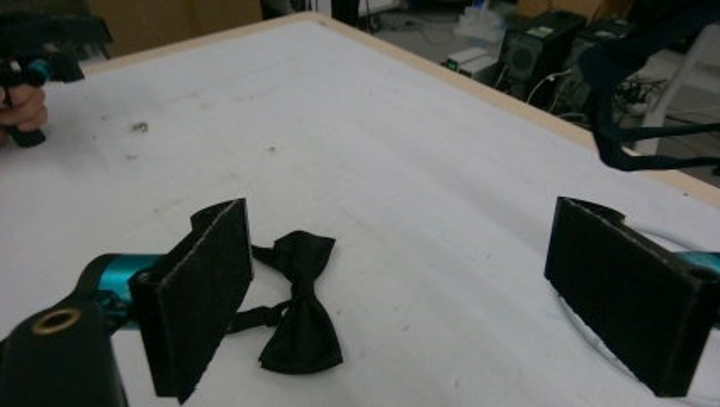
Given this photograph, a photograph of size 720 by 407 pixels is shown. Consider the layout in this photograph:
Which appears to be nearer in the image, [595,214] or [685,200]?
[595,214]

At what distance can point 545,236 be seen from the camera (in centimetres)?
29.1

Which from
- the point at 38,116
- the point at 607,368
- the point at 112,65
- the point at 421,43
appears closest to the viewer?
the point at 607,368

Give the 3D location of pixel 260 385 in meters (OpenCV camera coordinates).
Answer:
(-0.056, 0.104, 0.208)

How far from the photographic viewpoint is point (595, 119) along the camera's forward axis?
0.162 metres

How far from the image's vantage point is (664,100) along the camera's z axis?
150.8 cm

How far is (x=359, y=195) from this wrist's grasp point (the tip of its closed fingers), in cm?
21.1

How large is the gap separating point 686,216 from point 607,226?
314 millimetres

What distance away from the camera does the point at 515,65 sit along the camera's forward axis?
1499 millimetres

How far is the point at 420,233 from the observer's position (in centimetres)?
29.3

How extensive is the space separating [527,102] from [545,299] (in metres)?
1.531

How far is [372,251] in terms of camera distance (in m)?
0.279

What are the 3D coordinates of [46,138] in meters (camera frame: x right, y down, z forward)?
(-0.330, -0.068, 0.386)

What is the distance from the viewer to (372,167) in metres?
0.351

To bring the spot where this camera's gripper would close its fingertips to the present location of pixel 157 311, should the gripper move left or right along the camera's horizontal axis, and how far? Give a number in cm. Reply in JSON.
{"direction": "left", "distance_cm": 4.1}

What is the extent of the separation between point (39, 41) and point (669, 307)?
0.472 m

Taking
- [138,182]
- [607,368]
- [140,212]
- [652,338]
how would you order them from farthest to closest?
1. [138,182]
2. [140,212]
3. [607,368]
4. [652,338]

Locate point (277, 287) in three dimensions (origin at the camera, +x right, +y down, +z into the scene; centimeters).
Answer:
(-5.7, 5.8, 25.4)

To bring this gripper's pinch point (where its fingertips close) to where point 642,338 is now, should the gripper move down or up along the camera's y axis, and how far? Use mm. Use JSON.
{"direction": "down", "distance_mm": 19}

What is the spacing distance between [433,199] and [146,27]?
5.975 feet

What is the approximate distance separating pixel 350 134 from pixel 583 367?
0.920 ft

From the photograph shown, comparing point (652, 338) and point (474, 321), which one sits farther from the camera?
point (474, 321)

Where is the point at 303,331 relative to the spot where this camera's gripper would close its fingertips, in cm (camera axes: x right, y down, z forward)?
(-4.3, 7.0, 10.7)

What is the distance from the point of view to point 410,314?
242 millimetres

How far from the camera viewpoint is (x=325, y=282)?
259 millimetres

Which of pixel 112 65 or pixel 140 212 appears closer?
pixel 140 212

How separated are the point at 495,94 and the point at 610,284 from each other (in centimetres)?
44.9
